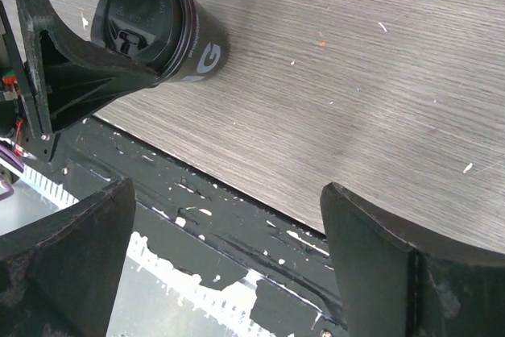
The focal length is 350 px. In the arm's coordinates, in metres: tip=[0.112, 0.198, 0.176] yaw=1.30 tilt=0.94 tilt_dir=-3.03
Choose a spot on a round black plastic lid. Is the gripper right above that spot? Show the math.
Round black plastic lid: at (142, 18)
Going straight down, the gripper lands at: (320, 164)
Offset right in the picture ≈ -0.102 m
Offset up in the picture ≈ 0.109 m
Picture right, in the arm's axes = (cos(yaw), sin(yaw)) = (cos(1.30), sin(1.30)) = (0.267, 0.964)
Picture up, in the arm's axes = (-sin(yaw), cos(yaw)) = (-0.964, 0.267)
Move = offset right × picture right + offset up × picture up = -0.102 × (0.267, 0.964) + 0.109 × (-0.964, 0.267) = (-0.132, -0.069) m
New position = tip + move = (0.112, 0.198) + (-0.132, -0.069) = (-0.020, 0.129) m
Distance to move = √((-0.132)² + (-0.069)²) = 0.149 m
Lined up (within 0.02 m)? 0.149 ≥ 0.02, so no
